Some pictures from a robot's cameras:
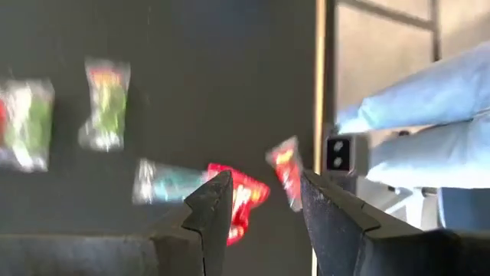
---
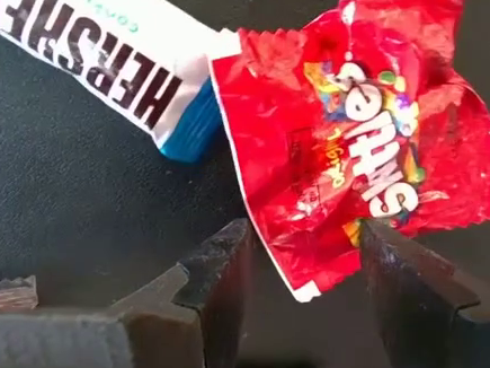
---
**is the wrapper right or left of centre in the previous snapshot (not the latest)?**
Left.

